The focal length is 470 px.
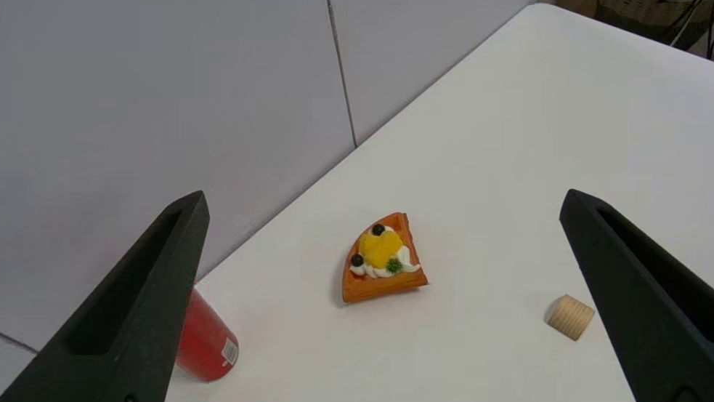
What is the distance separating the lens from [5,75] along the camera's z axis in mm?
301

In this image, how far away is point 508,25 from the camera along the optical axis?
29.18 inches

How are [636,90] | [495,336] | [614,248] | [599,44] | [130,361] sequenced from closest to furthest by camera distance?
[130,361], [614,248], [495,336], [636,90], [599,44]

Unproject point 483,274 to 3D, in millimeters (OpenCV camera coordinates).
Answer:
(131, 77, 485)

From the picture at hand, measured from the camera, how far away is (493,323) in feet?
1.477

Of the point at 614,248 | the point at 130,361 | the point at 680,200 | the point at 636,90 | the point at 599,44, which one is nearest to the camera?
the point at 130,361

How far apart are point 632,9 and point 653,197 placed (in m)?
1.001

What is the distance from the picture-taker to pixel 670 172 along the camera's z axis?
0.526 meters

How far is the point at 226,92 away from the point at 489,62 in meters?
0.419

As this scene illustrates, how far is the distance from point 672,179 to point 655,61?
21.3 centimetres

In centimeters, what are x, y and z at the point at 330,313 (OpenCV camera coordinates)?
(-2.7, 11.8, 48.3)

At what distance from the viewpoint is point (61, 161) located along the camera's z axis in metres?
0.354

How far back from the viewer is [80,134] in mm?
355

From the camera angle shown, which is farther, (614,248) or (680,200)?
(680,200)

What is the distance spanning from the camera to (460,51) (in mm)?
698

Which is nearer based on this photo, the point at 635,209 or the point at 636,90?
the point at 635,209

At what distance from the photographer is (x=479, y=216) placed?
1.739 ft

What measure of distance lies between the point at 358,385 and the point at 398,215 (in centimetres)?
17.6

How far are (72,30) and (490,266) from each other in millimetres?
416

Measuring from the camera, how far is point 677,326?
3.02 inches

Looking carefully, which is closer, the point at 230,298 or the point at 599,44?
the point at 230,298

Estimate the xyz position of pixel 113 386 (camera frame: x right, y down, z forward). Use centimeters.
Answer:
(-3.6, 2.8, 6.8)

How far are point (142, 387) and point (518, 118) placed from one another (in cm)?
61.1
